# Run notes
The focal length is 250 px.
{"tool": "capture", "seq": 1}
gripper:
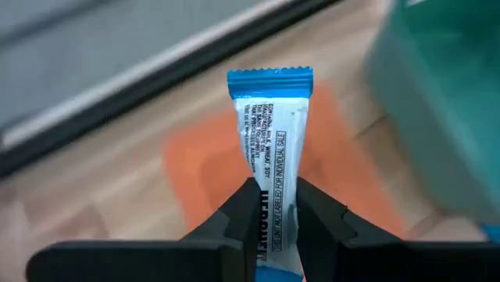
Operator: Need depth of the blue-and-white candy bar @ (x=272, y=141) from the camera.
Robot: About 9.4 centimeters
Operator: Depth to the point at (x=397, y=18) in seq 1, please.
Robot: About 18.4 centimeters
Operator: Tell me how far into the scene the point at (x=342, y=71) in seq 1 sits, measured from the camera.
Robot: About 26.1 centimeters
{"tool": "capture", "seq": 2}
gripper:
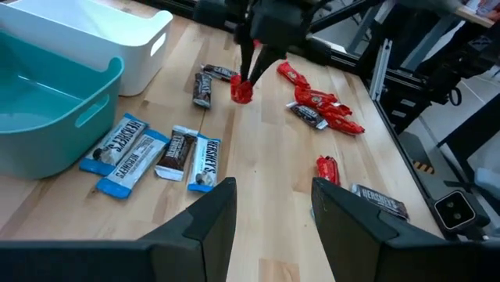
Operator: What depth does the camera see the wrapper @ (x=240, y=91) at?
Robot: About 36.8 centimeters
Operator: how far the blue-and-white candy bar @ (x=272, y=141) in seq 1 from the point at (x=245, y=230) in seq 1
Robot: About 3.9 centimeters
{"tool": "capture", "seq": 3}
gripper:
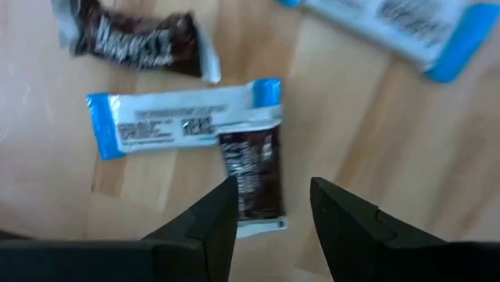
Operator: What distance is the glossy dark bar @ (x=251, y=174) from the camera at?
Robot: About 13.5 centimeters
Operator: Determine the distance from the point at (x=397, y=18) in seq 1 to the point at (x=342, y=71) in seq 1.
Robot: About 8.0 centimeters
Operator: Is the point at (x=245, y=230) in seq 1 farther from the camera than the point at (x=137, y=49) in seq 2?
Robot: No
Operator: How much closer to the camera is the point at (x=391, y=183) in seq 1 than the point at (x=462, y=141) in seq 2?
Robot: 193.3 centimeters
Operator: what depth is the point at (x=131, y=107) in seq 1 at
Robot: About 24.3 centimeters
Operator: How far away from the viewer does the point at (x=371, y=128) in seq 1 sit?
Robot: About 24.6 centimeters
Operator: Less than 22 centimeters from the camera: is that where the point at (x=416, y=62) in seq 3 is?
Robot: Yes
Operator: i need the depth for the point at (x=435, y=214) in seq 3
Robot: About 14.9 centimeters
